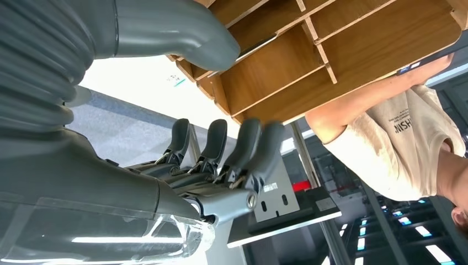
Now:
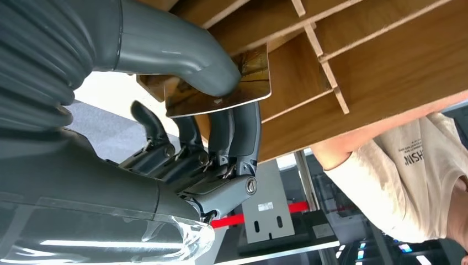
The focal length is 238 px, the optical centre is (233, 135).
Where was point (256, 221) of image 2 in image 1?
[263, 201]
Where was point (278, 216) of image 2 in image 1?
[283, 195]
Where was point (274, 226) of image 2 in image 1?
[280, 204]
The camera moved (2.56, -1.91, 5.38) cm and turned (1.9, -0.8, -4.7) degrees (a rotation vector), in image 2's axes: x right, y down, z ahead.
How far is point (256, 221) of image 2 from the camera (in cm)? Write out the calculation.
In image 1: (263, 201)
Lens distortion: small
With the camera's turn undone = (263, 201) rotated by (-1.9, 0.8, 4.7) degrees = (261, 212)
Shift in y = 212 - 221 = -9 px, too small to triangulate
Estimated depth ~ 100.6 cm
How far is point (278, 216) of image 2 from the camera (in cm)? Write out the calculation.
In image 1: (283, 195)
Lens distortion: small
With the camera's turn undone = (283, 195) rotated by (-1.9, 0.8, 4.7) degrees = (281, 208)
Shift in y = 208 - 216 = -8 px, too small to triangulate
Estimated depth ~ 98.3 cm
